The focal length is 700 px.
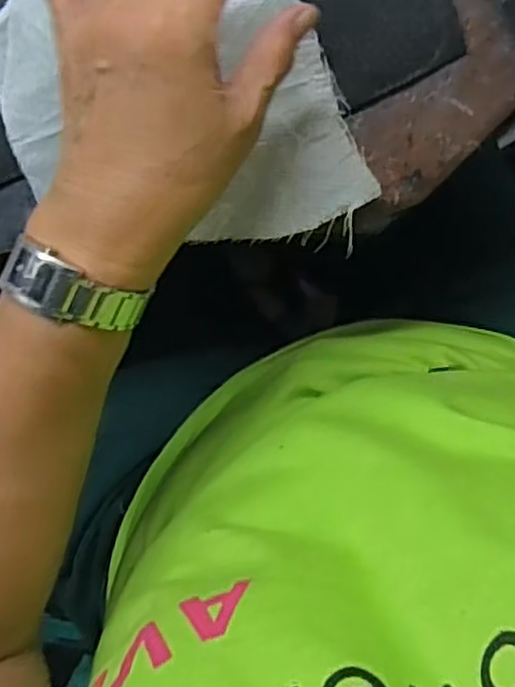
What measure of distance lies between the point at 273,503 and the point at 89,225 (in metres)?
0.139

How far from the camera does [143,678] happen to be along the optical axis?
0.253m

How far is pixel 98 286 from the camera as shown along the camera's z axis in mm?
271

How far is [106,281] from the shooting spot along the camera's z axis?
271 mm

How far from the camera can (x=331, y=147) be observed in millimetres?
331

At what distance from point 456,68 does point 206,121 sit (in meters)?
0.153

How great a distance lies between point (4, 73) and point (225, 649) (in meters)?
0.280

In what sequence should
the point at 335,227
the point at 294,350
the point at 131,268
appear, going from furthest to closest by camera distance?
the point at 294,350 > the point at 335,227 > the point at 131,268

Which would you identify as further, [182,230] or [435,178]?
[435,178]

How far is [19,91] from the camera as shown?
349 millimetres

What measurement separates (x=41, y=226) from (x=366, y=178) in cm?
14.9

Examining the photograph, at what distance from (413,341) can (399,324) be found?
3.5 cm

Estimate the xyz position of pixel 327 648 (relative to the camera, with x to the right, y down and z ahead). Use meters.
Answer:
(0.023, 0.093, 0.236)

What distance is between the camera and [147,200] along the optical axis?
259mm

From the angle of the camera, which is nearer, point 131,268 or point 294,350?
point 131,268

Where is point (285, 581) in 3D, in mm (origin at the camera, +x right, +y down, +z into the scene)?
(12, 81, 264)

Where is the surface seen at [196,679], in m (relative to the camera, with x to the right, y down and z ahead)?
(-0.017, 0.100, 0.239)

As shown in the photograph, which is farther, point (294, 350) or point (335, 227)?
point (294, 350)

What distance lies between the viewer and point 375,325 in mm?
455

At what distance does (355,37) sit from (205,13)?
4.51 inches

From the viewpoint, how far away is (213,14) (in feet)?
0.813

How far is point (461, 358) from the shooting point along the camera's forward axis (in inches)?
15.97

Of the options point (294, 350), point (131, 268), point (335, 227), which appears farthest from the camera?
point (294, 350)
